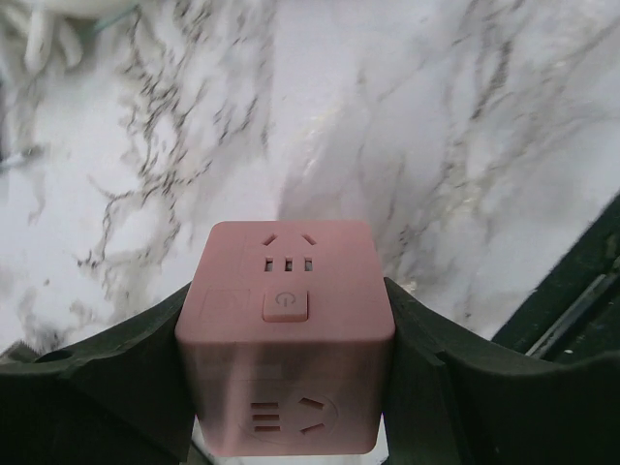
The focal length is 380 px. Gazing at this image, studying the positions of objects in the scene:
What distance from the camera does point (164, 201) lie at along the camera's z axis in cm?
20.2

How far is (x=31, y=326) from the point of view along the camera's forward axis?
0.258 meters

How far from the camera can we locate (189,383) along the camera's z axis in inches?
4.15

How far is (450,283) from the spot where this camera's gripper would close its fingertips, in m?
0.080

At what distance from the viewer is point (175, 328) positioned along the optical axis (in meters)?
0.101

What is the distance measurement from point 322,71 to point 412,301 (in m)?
0.108

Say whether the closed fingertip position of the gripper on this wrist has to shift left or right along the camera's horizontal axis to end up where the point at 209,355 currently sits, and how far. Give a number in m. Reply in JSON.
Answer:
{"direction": "left", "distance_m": 0.020}

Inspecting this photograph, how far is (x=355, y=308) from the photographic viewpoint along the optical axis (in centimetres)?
10.4

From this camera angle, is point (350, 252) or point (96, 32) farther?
point (96, 32)

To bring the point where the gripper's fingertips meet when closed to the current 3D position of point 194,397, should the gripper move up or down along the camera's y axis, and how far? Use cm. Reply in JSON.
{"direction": "down", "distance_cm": 2.7}

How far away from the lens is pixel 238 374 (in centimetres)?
10.1

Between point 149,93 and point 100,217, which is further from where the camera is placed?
point 100,217

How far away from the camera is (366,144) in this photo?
0.557ft

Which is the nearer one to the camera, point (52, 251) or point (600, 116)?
point (600, 116)

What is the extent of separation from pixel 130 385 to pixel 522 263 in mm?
164

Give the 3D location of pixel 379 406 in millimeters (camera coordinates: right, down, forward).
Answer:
(20, 50, 111)

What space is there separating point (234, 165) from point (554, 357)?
0.602 feet

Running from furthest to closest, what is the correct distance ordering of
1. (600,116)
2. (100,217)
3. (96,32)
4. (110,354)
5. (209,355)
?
1. (100,217)
2. (96,32)
3. (600,116)
4. (209,355)
5. (110,354)

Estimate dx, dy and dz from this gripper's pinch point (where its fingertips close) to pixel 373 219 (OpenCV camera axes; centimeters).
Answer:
(3.5, -2.7, 3.1)

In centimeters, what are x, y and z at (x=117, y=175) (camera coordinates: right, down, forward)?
(-10.5, -3.3, 20.3)

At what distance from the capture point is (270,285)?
0.365 feet

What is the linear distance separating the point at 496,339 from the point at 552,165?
0.286 feet

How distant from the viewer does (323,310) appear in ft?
0.340

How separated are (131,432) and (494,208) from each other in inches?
6.17

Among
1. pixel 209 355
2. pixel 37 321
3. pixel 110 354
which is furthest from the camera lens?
pixel 37 321

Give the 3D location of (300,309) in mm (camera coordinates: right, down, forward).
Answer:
(-3, 19, 101)

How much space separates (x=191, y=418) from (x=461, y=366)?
0.287ft
